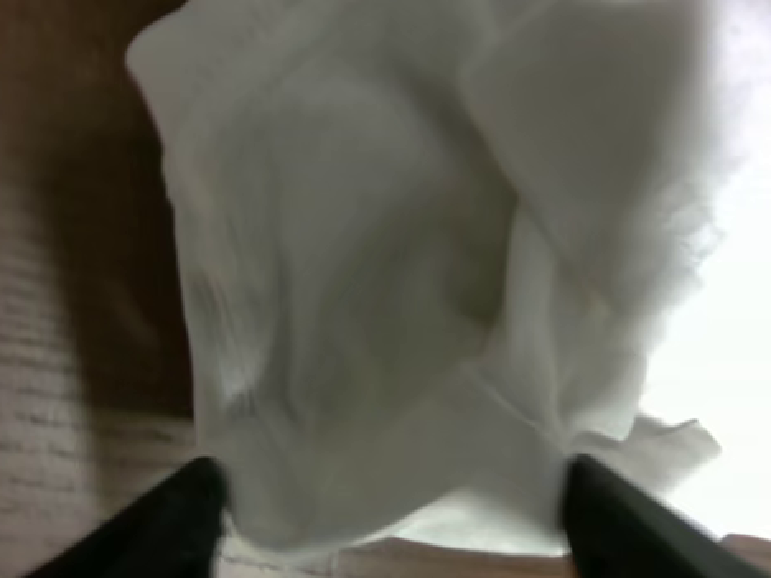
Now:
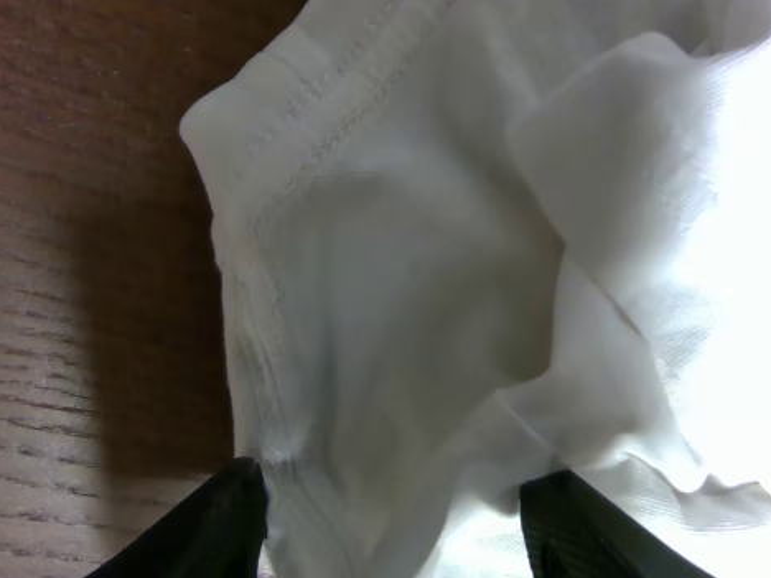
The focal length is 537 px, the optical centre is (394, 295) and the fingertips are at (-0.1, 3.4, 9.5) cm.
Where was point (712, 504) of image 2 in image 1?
[654, 447]
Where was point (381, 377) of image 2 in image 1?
[335, 312]
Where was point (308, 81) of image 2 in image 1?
[256, 11]
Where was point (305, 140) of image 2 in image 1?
[253, 71]
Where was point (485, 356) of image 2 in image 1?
[436, 297]
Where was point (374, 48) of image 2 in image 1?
out of view
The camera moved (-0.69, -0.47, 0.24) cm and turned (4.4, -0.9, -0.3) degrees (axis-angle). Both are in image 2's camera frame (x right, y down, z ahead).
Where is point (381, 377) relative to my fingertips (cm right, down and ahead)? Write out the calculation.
In image 1: (335, 312)
Lens distortion: small
Corrected for the turn = (335, 312) rotated by (-4.4, 0.9, 0.3) degrees = (343, 353)
Disparity in x = 343 - 381 = -38 px
Pixels from centre = 343 - 394 = -51 px
Depth = (focal length * move right - pixels from centre * move ahead) / disparity = (537 * (-0.69) - (-51) * 0.24) / (-38) = (-370.53 - (-12.24)) / (-38) = -358.29 / (-38) = 9.4 cm
Right of the camera = (x - centre x) * depth / focal length = (381 - 394) * 9.4 / 537 = -0.2 cm
Down from the camera = (y - centre y) * depth / focal length = (377 - 295) * 9.4 / 537 = 1.4 cm
From the fingertips = (right, down, depth) - fingertips = (-0.2, 1.4, 9.4) - (-0.1, 3.4, 9.5) = (-0.1, -2.0, -0.1) cm
Is that point where the fingertips would close? maybe
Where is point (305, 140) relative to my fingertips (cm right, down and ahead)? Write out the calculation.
In image 1: (253, 71)
Lens distortion: small
Corrected for the turn = (253, 71) rotated by (-4.4, 0.9, 0.3) degrees = (267, 118)
Disparity in x = 267 - 305 = -38 px
Pixels from centre = 267 - 394 = -127 px
Depth = (focal length * move right - pixels from centre * move ahead) / disparity = (537 * (-0.69) - (-127) * 0.24) / (-38) = (-370.53 - (-30.48)) / (-38) = -340.05 / (-38) = 8.9 cm
Right of the camera = (x - centre x) * depth / focal length = (305 - 394) * 8.9 / 537 = -1.5 cm
Down from the camera = (y - centre y) * depth / focal length = (140 - 295) * 8.9 / 537 = -2.6 cm
From the fingertips = (right, down, depth) - fingertips = (-1.5, -2.6, 8.9) - (-0.1, 3.4, 9.5) = (-1.4, -6.0, -0.6) cm
Is that point where the fingertips would close? no
